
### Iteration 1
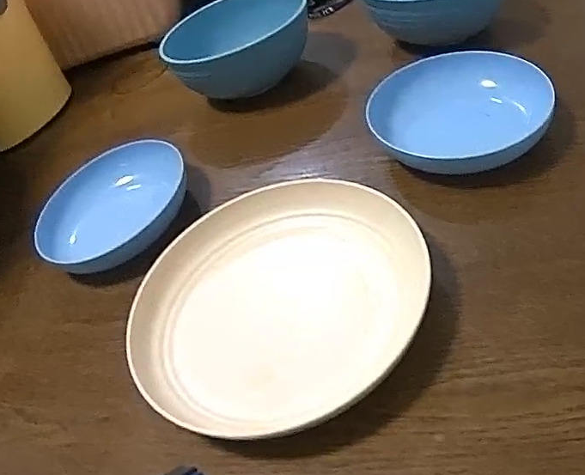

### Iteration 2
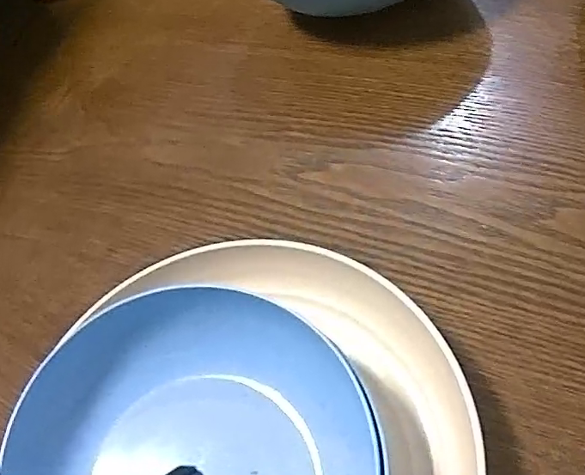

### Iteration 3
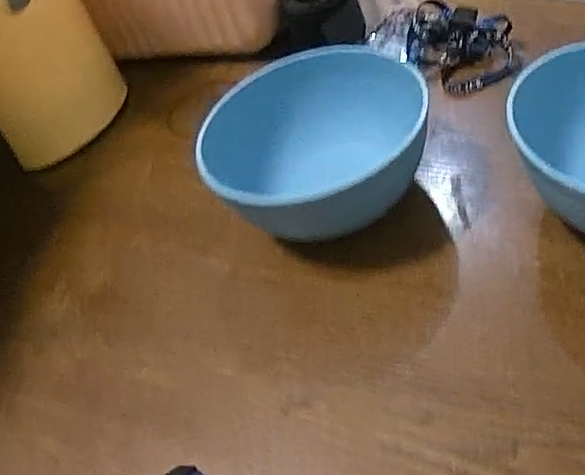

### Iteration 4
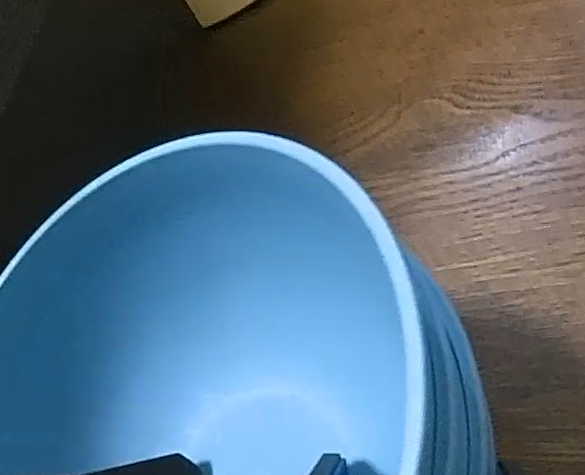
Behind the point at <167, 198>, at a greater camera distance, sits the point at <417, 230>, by 92mm.
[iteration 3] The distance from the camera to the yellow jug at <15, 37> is 515mm.
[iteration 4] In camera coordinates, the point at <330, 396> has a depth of 176mm.
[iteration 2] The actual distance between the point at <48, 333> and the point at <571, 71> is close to 312mm.
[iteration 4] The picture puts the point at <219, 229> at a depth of 183mm.
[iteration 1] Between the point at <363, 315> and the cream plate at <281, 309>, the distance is 57mm.
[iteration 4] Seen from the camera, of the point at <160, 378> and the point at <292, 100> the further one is the point at <292, 100>.
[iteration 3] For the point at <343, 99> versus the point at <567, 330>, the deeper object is the point at <343, 99>.
